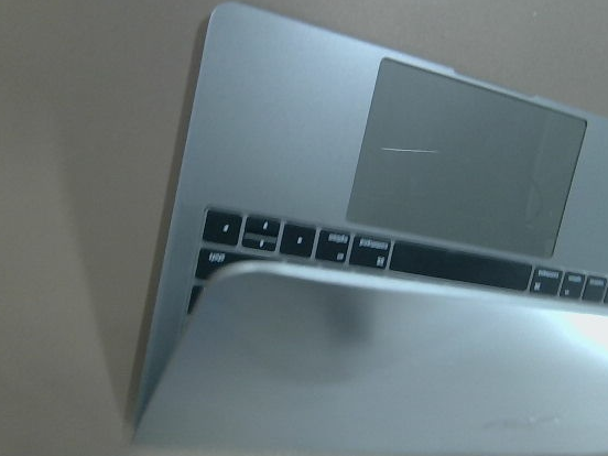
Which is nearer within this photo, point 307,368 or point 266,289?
point 266,289

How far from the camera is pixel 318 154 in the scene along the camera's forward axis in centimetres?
25.6

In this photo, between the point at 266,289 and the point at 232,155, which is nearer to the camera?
the point at 266,289

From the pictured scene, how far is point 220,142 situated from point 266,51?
0.048m

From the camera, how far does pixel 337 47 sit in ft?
0.815

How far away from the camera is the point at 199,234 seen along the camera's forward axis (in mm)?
248

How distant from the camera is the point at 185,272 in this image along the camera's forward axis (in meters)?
0.249

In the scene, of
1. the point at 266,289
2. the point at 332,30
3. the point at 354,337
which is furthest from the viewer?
the point at 332,30

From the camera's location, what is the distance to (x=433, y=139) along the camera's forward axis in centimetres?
27.1

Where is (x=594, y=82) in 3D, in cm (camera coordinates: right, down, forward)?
(17.4, -8.8, 30.0)

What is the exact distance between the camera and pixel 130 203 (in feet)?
0.800

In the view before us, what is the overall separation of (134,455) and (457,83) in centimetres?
25.7

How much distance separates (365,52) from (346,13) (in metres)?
0.022

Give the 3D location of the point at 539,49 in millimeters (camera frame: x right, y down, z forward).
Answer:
(134, -102, 286)

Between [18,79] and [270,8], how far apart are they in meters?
0.116

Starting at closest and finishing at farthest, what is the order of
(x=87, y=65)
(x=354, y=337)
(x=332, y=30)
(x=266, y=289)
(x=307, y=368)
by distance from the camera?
(x=266, y=289)
(x=354, y=337)
(x=307, y=368)
(x=87, y=65)
(x=332, y=30)

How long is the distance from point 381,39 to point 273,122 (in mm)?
73

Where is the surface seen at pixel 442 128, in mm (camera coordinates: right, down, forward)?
(74, -53, 271)

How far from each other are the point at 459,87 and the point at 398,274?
106mm

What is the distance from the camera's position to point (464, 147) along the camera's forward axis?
0.277 metres

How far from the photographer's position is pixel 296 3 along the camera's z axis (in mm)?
246

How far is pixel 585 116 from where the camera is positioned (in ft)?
0.968
